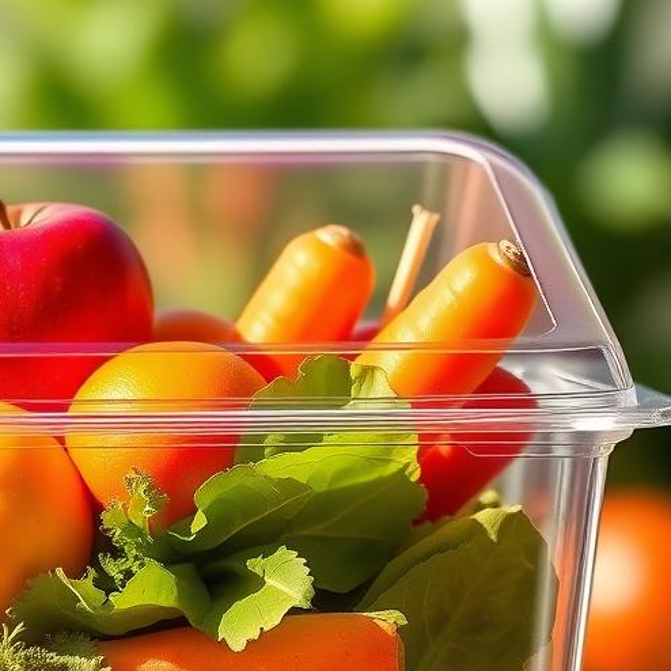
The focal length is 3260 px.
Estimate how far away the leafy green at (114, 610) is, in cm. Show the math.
Endpoints: (10, 613), (207, 593)
Real size ~ 5.0 cm
Size in pixels = sqrt((207 - 10)**2 + (613 - 593)**2) = 198 px
Depth = focal length * real size / size in pixels = 3260 * 5.0 / 198 = 82.3 cm
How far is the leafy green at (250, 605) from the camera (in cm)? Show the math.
Endpoints: (211, 597), (313, 596)
Real size ~ 2.6 cm
Size in pixels = sqrt((313 - 211)**2 + (597 - 596)**2) = 102 px
Depth = focal length * real size / size in pixels = 3260 * 2.6 / 102 = 83.1 cm
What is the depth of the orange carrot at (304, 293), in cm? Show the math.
Endpoints: (355, 234), (263, 374)
Real size ~ 4.7 cm
Size in pixels = sqrt((355 - 263)**2 + (374 - 234)**2) = 168 px
Depth = focal length * real size / size in pixels = 3260 * 4.7 / 168 = 91.2 cm
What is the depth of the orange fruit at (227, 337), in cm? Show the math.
Endpoints: (155, 321), (282, 370)
Real size ~ 3.8 cm
Size in pixels = sqrt((282 - 155)**2 + (370 - 321)**2) = 136 px
Depth = focal length * real size / size in pixels = 3260 * 3.8 / 136 = 91.1 cm
